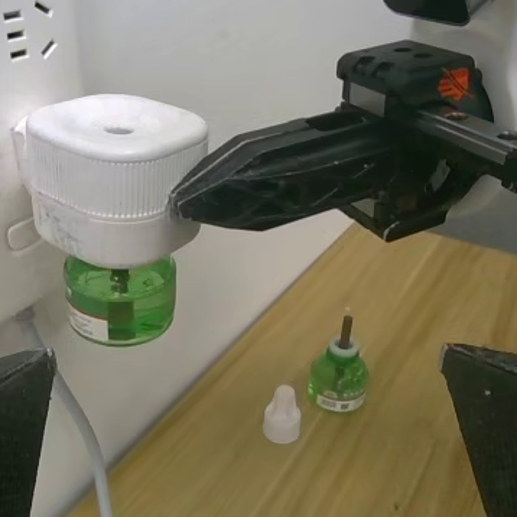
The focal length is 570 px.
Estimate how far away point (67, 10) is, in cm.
20.9
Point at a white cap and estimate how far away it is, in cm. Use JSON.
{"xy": [280, 415], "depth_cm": 38.0}
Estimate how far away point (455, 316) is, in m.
0.508
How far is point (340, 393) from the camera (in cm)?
40.3
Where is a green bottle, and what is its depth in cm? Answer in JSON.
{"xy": [120, 296], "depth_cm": 19.5}
